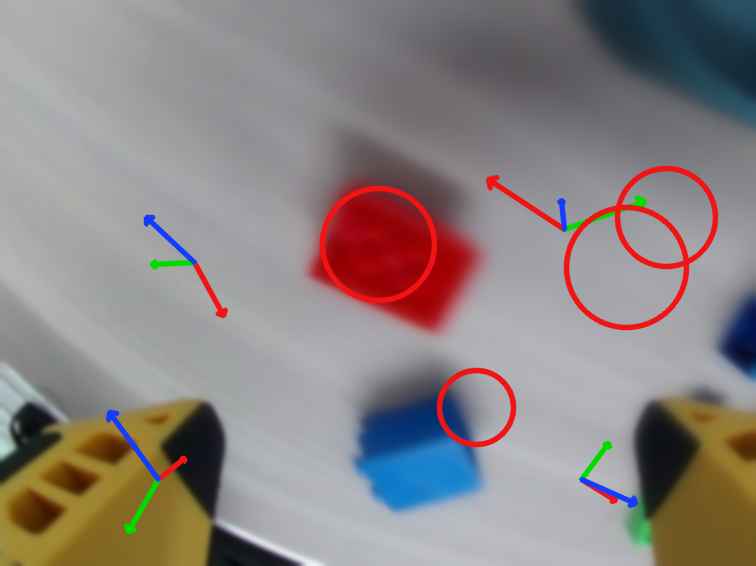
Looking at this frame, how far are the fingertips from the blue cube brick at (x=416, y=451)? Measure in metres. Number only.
0.081
